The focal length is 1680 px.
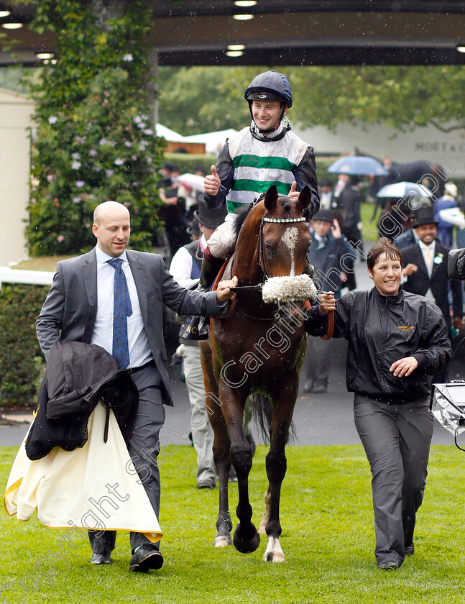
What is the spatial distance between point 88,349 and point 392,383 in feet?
5.82

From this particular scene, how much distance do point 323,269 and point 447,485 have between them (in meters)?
6.88

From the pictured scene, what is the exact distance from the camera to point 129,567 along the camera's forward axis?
30.6 feet

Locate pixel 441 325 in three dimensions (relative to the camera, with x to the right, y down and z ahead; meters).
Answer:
(1.19, 0.13, 9.53)

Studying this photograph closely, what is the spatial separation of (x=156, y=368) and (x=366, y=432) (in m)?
1.24

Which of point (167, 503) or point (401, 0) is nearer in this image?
point (167, 503)

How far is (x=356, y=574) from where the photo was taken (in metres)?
9.07

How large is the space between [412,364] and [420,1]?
14.1m

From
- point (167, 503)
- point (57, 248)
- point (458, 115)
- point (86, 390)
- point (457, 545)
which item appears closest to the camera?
point (86, 390)

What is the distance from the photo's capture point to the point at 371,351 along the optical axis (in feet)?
31.4

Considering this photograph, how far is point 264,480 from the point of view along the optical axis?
44.5 ft

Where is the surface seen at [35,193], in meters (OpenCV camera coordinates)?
(-2.48, -1.36, 21.17)

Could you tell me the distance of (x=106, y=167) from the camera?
20.5 m

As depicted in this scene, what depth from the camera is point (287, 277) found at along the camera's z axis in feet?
27.1

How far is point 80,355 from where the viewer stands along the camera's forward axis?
8.74 m

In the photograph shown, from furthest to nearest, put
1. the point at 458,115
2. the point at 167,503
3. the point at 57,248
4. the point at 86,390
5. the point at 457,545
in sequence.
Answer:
the point at 458,115 > the point at 57,248 > the point at 167,503 > the point at 457,545 > the point at 86,390

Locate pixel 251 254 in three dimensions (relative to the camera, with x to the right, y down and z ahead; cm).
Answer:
(10, -26, 920)

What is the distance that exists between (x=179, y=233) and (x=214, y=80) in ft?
154

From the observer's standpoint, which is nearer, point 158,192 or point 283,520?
point 283,520

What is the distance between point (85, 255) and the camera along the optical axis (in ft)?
30.5

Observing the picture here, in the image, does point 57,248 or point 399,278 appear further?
point 57,248

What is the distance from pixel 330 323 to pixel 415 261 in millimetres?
8948

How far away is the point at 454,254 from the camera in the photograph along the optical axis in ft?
29.4
